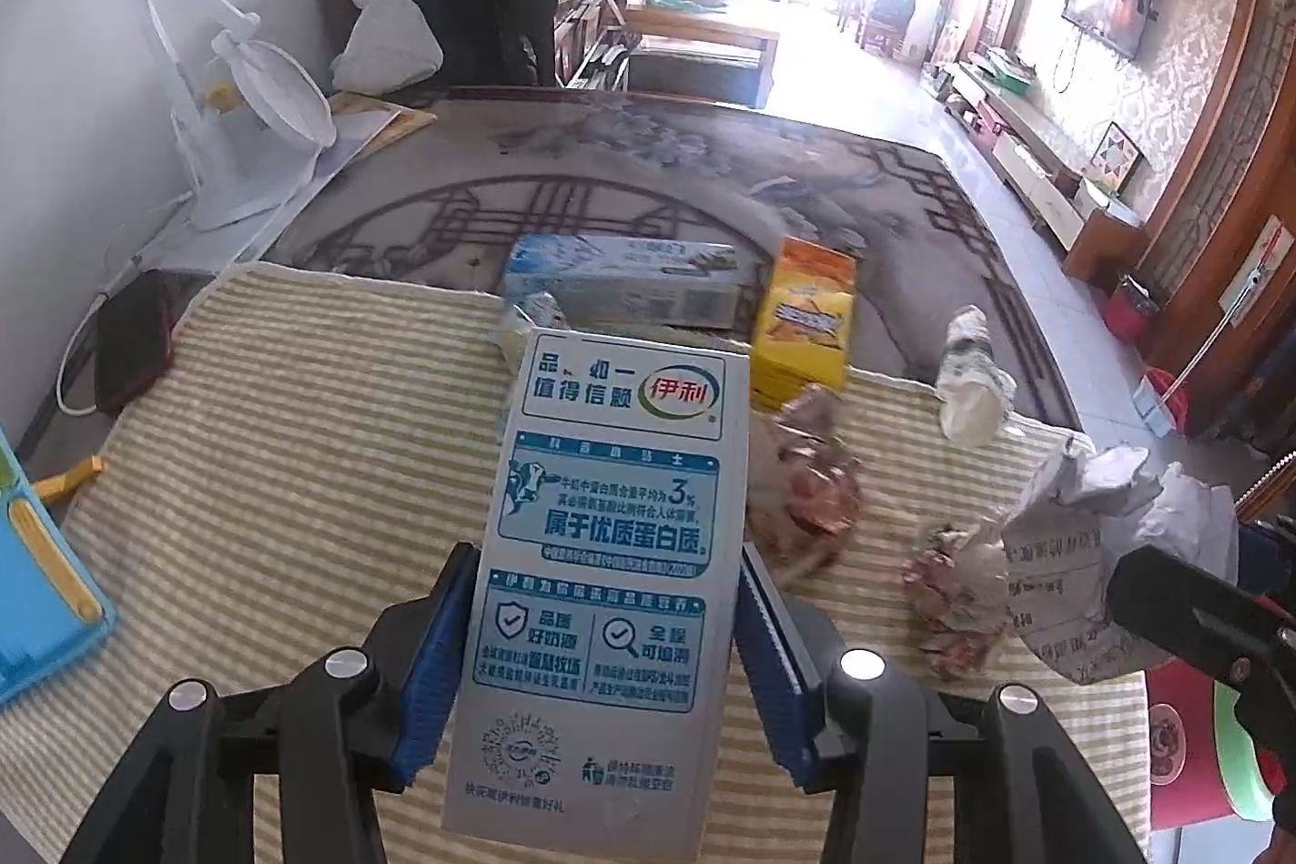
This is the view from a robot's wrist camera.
Input: Wider than 3.9 inches? I mean the milk carton.
Output: No.
Input: From where the camera stands, is the striped cloth or the milk carton closer?
Output: The milk carton.
